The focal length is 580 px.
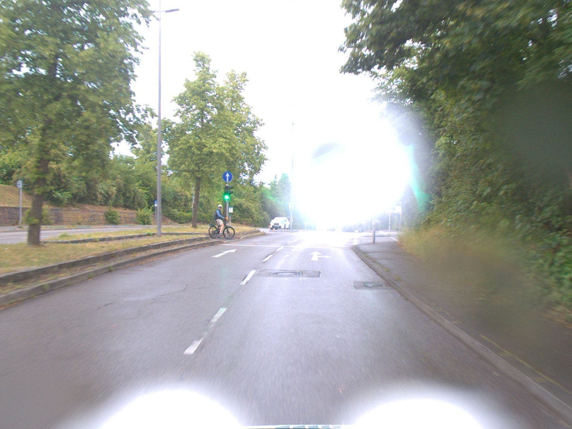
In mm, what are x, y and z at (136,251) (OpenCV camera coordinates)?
(-4552, 1079, 17647)

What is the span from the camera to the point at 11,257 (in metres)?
13.7

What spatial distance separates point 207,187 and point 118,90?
29406mm

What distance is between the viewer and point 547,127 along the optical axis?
11.9 meters

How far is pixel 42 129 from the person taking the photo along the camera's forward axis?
1550 cm

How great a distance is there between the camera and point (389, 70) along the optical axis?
12.5 m

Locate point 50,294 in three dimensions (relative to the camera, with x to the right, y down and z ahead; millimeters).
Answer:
(-4092, 1319, 10054)

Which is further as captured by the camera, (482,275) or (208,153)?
(208,153)

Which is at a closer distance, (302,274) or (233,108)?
(302,274)

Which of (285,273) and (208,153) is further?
(208,153)

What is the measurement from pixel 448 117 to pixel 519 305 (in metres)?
11.0

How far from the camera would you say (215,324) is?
7.77m

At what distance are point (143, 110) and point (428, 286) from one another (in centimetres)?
914

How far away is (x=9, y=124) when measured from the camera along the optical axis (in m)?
13.8

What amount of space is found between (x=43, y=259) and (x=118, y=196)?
157 ft

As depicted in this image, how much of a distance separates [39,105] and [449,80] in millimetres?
11569

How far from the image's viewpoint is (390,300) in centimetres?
1013

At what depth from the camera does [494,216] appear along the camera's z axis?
13285mm

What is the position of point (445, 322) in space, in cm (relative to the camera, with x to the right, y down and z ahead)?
(218, 140, 785)

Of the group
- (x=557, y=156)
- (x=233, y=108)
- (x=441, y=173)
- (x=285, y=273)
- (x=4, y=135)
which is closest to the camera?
(x=557, y=156)

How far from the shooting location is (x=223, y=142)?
1348 inches

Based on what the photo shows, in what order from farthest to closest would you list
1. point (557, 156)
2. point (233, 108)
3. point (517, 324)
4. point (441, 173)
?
point (233, 108) > point (441, 173) > point (557, 156) > point (517, 324)

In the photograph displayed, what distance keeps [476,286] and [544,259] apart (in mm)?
1873
